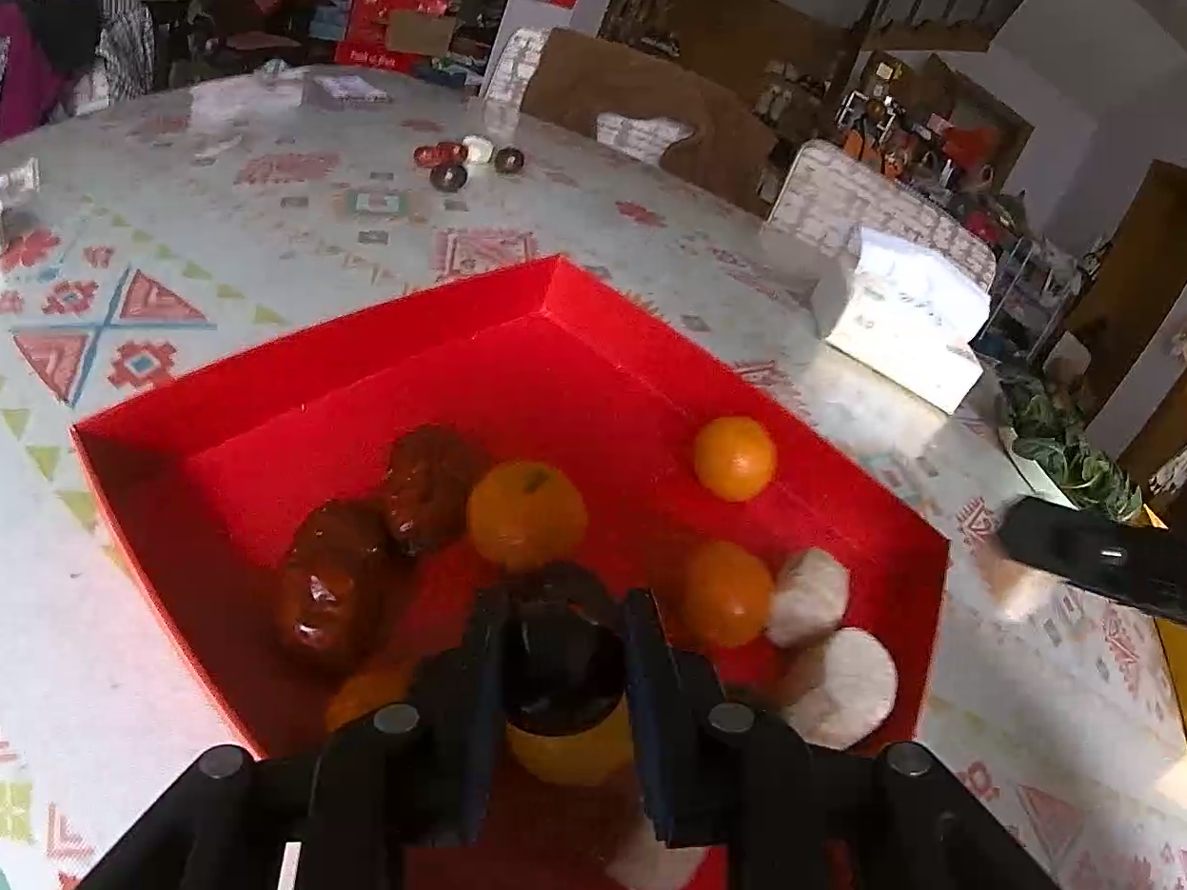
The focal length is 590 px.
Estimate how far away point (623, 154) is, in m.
0.652
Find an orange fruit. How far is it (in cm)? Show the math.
Location: (527, 518)
Endpoints: (469, 534), (579, 494)
Size in the image = √((579 - 469)² + (534 - 494)²) = 117 px
Real size ≈ 3.4 cm
Depth = focal length · real size / size in the image = 590 · 3.4 / 117 = 17.1 cm
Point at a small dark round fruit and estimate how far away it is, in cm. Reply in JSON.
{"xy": [448, 178], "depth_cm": 38.4}
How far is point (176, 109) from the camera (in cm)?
41.0
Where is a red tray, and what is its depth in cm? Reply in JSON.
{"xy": [532, 359], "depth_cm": 26.3}
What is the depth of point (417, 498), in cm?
16.0
